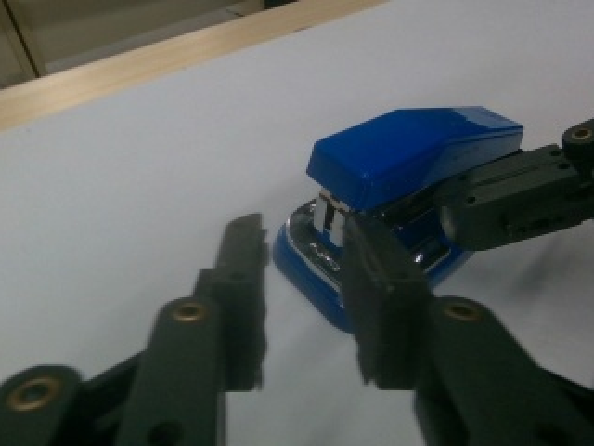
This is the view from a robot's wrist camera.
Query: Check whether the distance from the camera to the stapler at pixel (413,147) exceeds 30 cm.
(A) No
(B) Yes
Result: (A) No
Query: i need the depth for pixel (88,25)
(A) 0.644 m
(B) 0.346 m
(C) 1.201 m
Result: (C) 1.201 m
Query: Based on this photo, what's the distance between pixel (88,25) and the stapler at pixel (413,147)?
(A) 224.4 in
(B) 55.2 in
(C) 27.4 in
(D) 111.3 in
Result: (B) 55.2 in
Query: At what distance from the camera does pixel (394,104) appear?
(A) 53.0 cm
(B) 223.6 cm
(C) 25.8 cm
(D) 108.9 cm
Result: (C) 25.8 cm
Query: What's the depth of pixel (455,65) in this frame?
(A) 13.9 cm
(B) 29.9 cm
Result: (B) 29.9 cm
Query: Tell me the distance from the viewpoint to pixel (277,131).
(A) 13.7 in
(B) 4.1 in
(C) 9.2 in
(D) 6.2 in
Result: (C) 9.2 in
